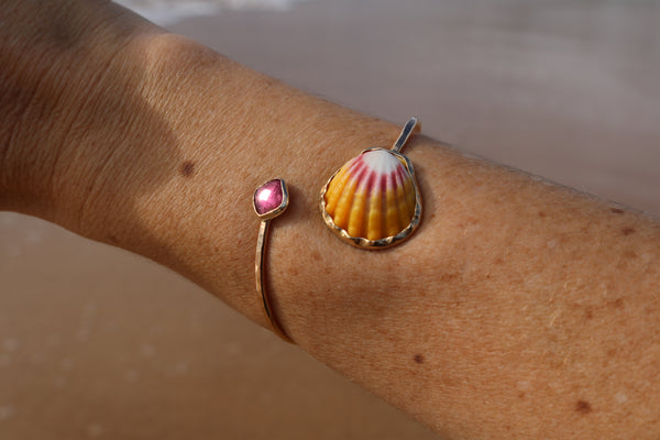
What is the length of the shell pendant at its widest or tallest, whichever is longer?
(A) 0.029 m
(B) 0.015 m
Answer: (A)
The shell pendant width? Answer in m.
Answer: 0.020 m.
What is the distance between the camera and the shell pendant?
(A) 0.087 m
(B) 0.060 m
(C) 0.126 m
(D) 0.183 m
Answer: (D)
